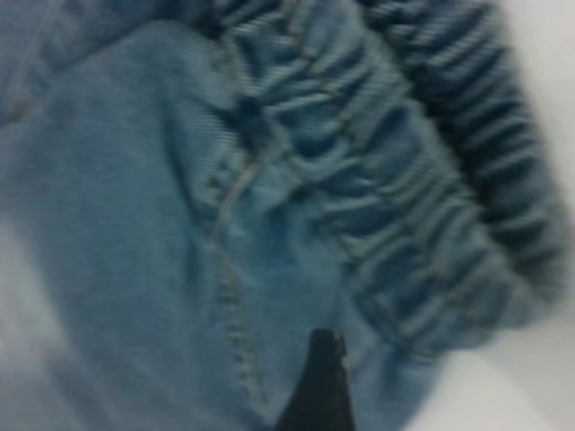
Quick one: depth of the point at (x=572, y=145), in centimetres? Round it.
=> about 14 cm
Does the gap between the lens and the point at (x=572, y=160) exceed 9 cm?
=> yes
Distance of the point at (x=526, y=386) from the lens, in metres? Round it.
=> about 0.16 m
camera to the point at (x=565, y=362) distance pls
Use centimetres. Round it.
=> about 16 cm
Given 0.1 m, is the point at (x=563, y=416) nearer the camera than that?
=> no
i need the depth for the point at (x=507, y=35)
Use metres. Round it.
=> about 0.15 m
